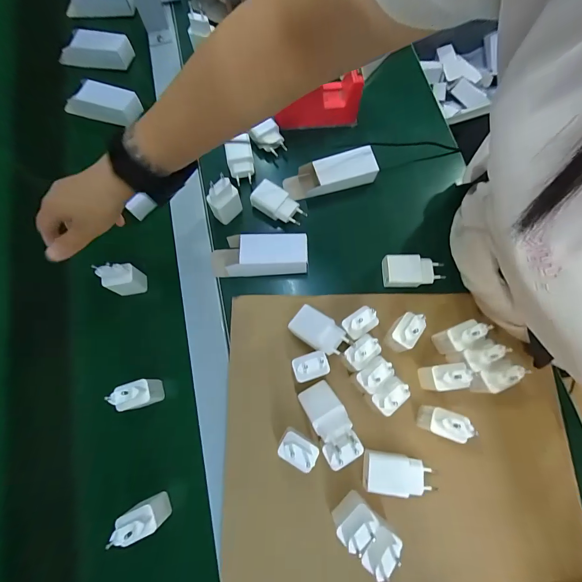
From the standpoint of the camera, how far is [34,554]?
0.546 m

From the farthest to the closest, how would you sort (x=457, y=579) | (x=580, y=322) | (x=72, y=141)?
(x=72, y=141)
(x=457, y=579)
(x=580, y=322)

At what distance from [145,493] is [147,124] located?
1.360 feet

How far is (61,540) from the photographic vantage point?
22.43 inches

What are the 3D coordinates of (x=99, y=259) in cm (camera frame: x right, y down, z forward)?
(-27.8, -4.6, 45.3)

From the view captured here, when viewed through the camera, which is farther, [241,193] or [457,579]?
[241,193]

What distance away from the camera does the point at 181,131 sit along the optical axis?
0.290 metres

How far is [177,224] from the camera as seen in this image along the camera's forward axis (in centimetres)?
43.4

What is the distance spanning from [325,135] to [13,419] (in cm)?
68.0

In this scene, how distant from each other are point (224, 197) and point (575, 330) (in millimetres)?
375

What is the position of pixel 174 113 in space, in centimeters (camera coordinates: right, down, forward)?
(-10.3, -15.8, 27.8)

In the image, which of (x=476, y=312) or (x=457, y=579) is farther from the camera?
(x=476, y=312)

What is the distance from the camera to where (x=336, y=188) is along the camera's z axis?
0.461 meters

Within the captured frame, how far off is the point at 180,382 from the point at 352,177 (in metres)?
0.392

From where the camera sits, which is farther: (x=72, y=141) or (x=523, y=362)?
(x=72, y=141)

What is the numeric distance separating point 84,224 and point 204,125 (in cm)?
15.3

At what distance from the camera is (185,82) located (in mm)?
261

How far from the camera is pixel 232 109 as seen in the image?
0.934ft

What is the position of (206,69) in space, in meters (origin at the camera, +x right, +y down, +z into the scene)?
(-0.069, -0.182, 0.256)

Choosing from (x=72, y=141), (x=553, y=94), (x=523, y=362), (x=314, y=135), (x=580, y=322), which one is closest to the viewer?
(x=553, y=94)

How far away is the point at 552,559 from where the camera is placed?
334 millimetres

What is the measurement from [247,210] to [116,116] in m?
0.276

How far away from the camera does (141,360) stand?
0.462 m
